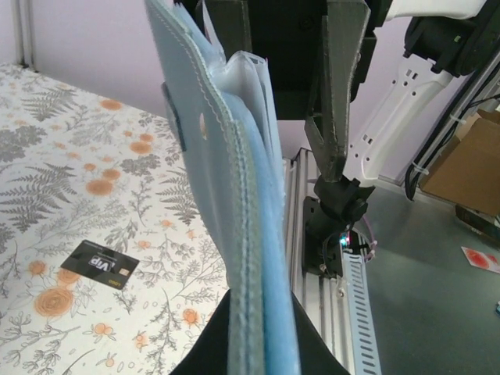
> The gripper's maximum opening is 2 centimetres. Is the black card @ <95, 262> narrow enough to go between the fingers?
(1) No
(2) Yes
(1)
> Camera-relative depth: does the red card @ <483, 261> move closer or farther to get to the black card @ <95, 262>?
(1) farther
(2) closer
(2)
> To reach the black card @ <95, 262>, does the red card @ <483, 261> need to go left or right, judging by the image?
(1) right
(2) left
(2)
